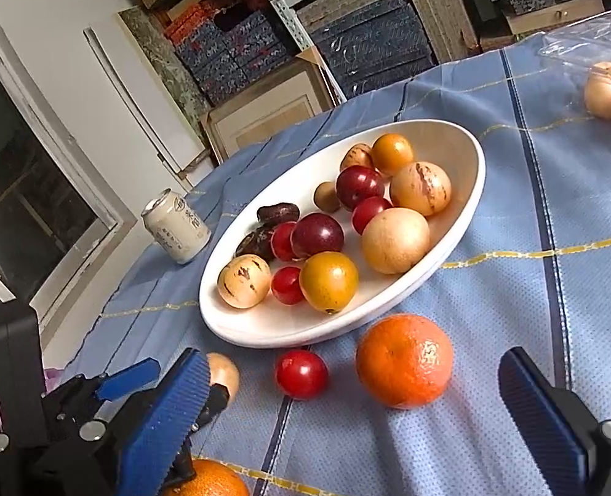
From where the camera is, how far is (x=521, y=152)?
26.3cm

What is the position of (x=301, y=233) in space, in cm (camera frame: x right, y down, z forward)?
(-0.3, -1.1, 28.3)

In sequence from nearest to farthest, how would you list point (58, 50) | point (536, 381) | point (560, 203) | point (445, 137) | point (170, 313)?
point (536, 381) < point (560, 203) < point (445, 137) < point (170, 313) < point (58, 50)

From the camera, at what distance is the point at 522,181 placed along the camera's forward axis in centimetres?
24.1

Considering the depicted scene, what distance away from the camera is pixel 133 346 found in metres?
0.409

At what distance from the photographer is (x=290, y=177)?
0.405 m

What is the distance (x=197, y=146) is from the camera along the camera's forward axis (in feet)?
5.539

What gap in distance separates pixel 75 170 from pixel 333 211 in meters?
1.401

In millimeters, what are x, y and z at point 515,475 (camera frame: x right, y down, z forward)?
(82, 94, 115)

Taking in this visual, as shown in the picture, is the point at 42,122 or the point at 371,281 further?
the point at 42,122

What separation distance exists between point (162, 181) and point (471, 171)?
151.8 cm

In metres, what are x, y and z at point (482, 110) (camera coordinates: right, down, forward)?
(0.181, -0.146, 0.344)

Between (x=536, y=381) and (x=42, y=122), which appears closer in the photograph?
(x=536, y=381)

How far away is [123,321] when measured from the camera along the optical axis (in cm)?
49.0

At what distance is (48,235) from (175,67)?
954mm

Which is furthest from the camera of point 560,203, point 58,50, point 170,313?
point 58,50

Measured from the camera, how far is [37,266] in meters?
1.225

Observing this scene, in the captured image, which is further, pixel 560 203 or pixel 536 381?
pixel 560 203

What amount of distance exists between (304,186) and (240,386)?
8.72 inches

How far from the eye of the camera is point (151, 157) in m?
1.506

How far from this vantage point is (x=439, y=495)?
0.420 ft

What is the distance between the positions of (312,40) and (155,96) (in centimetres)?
74.8

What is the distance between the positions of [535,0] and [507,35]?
16.6 cm
